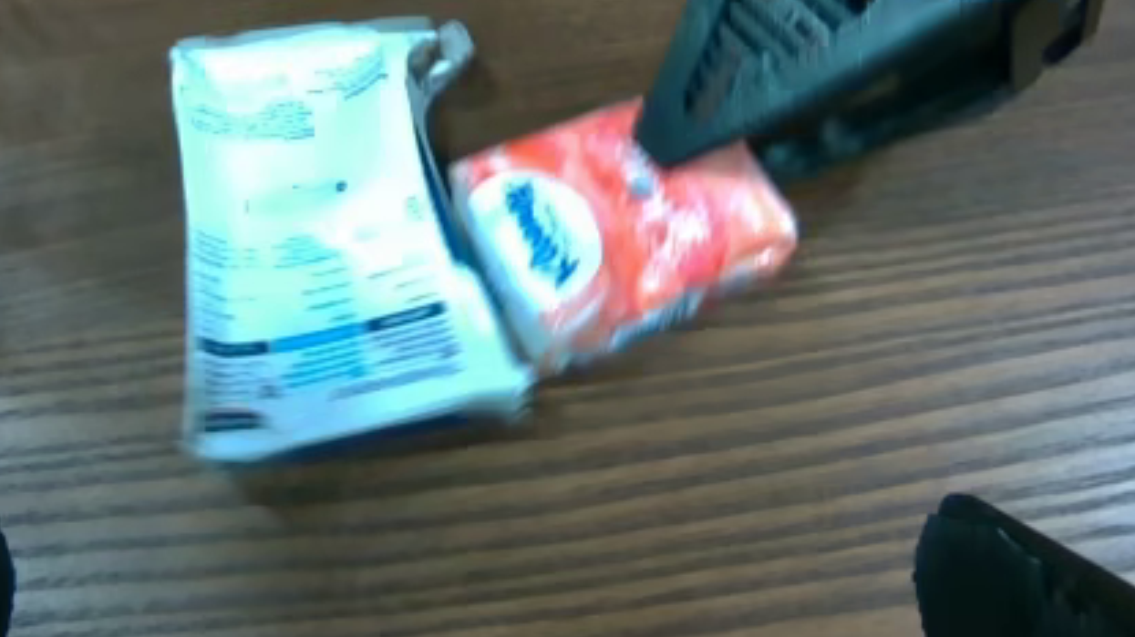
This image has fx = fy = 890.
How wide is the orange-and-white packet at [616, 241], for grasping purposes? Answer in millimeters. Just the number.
73
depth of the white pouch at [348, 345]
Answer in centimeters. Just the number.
20
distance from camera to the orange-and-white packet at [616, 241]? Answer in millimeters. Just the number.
215
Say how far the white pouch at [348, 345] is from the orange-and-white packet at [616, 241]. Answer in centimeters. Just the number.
7
